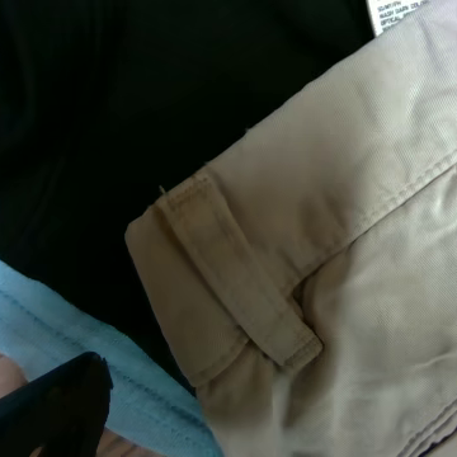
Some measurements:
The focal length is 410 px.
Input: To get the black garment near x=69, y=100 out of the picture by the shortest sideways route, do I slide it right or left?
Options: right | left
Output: left
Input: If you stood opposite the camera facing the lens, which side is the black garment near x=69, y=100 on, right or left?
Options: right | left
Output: right
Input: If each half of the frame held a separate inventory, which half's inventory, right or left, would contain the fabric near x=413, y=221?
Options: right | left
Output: right
